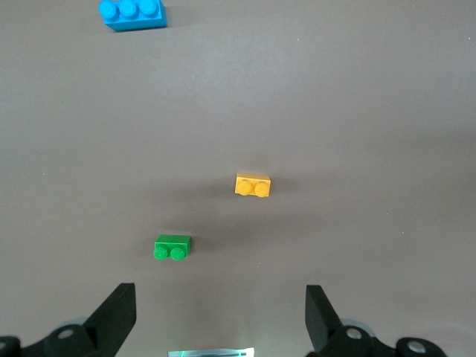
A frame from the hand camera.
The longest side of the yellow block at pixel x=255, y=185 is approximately 2.4 inches.
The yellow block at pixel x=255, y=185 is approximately 1.5 inches in width.
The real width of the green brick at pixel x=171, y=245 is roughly 2.6 inches.
